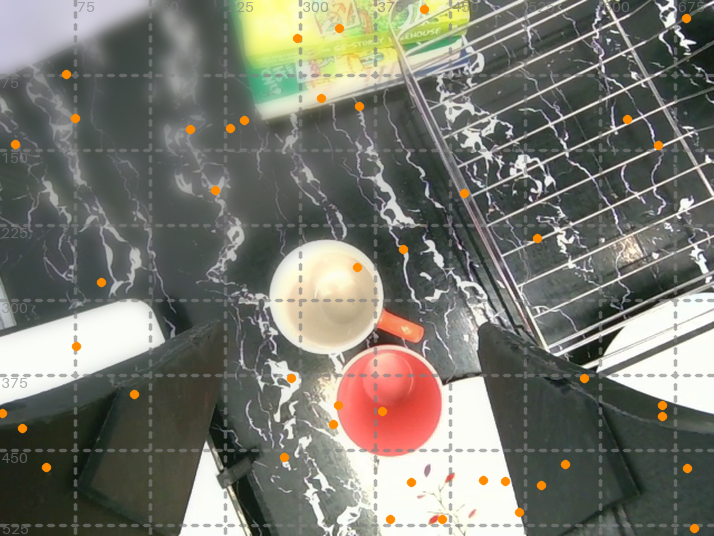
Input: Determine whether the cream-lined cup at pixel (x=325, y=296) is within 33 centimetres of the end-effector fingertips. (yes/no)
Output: yes
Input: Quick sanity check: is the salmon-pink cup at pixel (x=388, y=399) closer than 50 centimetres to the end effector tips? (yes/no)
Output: yes
